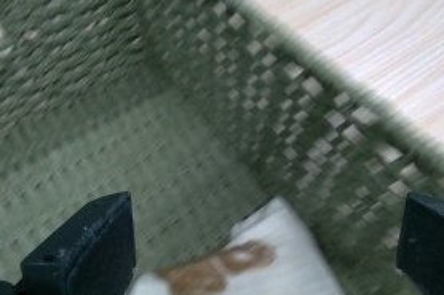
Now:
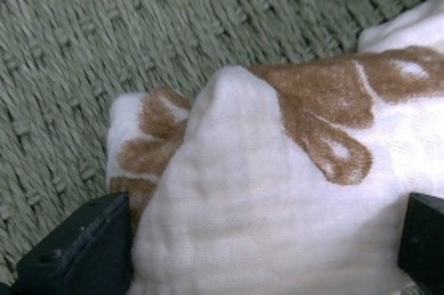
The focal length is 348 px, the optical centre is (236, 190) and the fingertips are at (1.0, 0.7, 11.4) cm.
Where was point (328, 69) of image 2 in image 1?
[198, 263]
